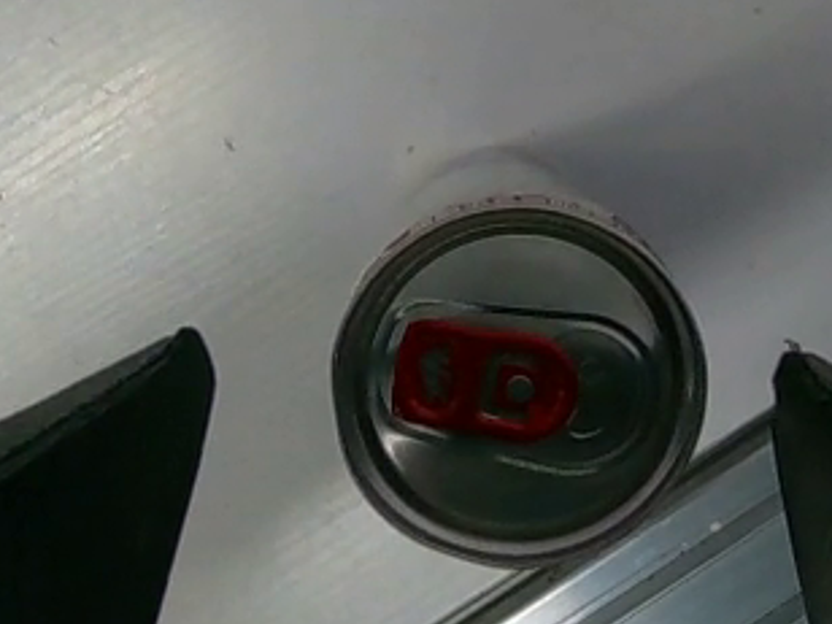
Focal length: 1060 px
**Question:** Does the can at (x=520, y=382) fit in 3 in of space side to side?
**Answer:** yes

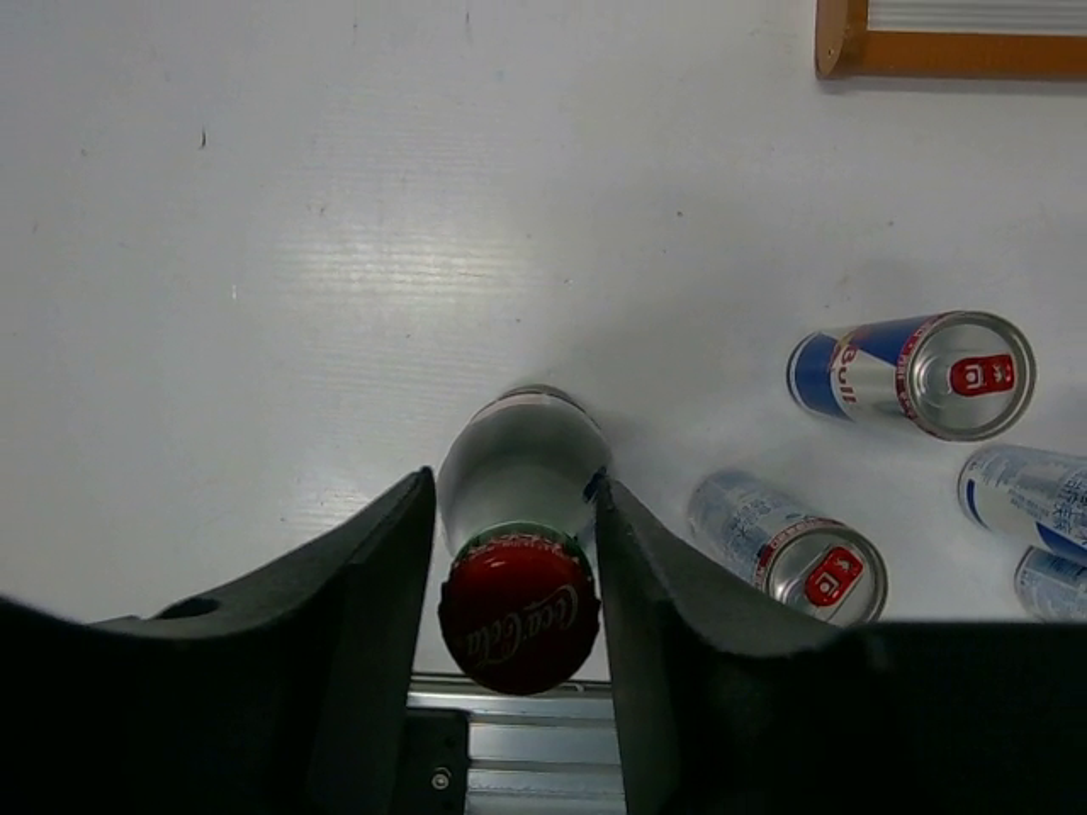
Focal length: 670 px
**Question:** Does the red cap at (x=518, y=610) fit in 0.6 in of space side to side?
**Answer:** no

